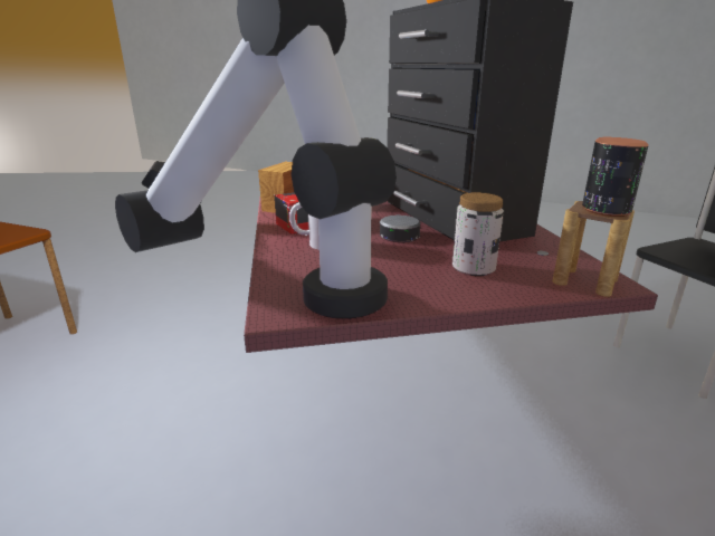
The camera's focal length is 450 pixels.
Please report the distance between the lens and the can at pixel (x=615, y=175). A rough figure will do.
0.63 metres

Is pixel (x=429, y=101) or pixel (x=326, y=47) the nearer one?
pixel (x=326, y=47)

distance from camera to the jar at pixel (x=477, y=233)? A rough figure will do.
0.72 metres

